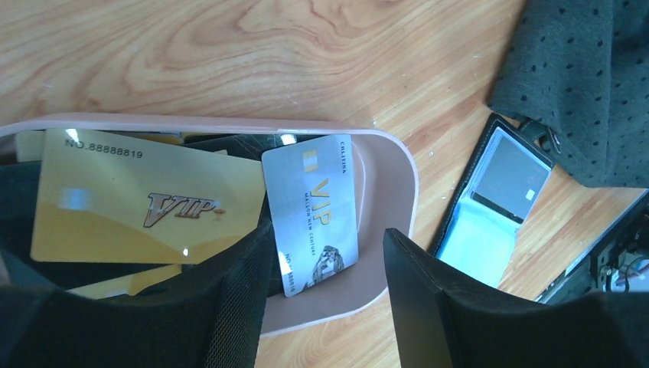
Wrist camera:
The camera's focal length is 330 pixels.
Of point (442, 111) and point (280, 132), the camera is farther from point (442, 111).
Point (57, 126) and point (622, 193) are 21.8 inches apart.
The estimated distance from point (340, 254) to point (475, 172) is 5.2 inches.
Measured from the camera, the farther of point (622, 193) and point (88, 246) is point (622, 193).
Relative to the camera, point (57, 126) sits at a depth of 4.4 inches.
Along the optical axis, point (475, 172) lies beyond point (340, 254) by 2.2 inches.
